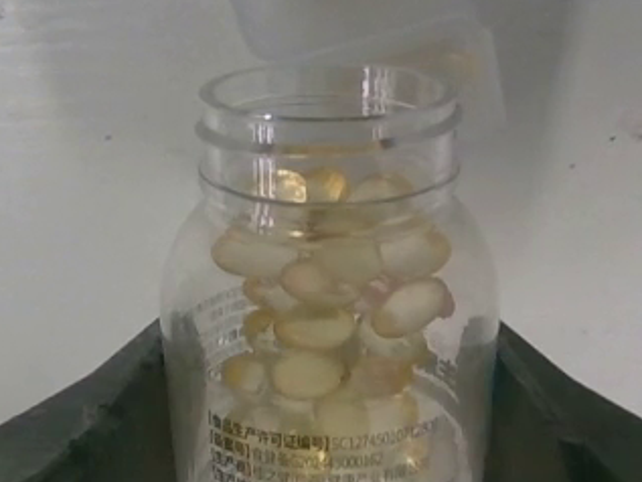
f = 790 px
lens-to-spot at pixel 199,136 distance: 16.9 cm
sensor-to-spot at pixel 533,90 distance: 16.5 cm
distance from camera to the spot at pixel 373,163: 10.7 cm
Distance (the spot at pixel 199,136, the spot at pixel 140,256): 4.0 cm
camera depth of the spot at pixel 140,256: 19.3 cm
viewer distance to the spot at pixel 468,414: 11.8 cm
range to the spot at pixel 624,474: 7.3 cm
